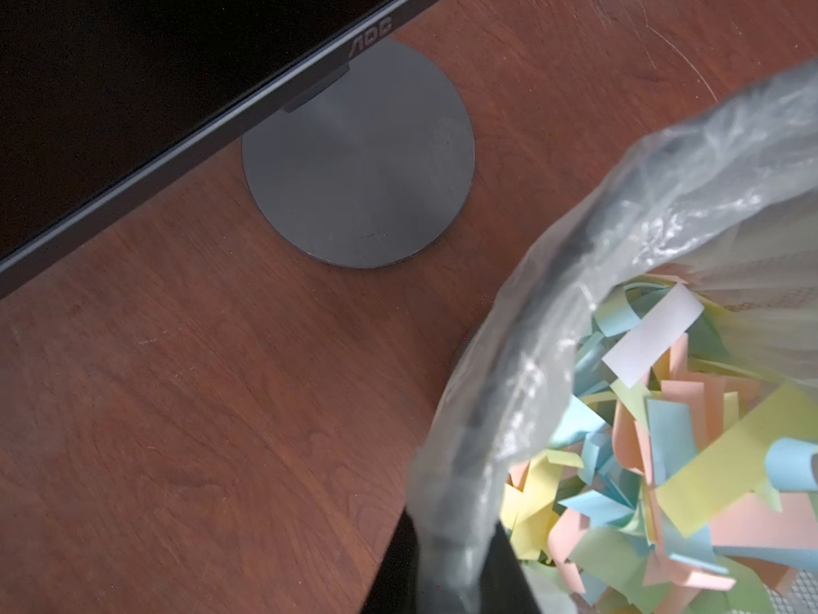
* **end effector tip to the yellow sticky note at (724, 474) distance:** 5.2 inches
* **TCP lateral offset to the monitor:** 4.3 inches to the left
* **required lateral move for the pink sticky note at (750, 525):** right
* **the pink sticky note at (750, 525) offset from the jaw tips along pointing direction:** 1.5 inches
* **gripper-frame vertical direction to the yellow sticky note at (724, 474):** down
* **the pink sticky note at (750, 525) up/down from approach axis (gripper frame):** 2.7 inches down
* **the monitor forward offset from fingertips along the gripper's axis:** 2.9 inches
